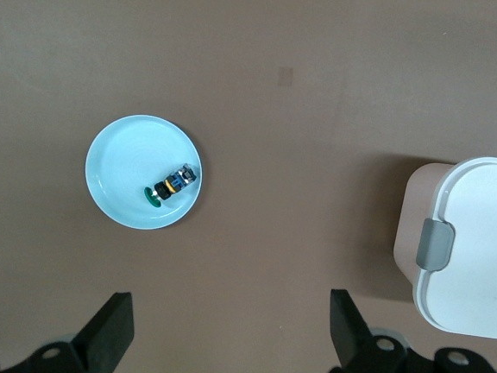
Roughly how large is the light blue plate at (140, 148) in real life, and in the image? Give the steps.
Real span ~ 18.4 cm
Edges: (102, 130), (185, 213)
Span in the image = sqrt((185 - 102)**2 + (213 - 130)**2) = 117 px
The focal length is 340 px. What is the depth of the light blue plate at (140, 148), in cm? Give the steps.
Distance = focal length * real span / span in the image = 340 * 18.4 / 117 = 53.5 cm
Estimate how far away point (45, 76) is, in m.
0.520
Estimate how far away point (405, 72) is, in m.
0.532
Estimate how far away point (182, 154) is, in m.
0.541
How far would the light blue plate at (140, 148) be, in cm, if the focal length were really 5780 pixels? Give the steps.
Distance = focal length * real span / span in the image = 5780 * 18.4 / 117 = 909.0 cm
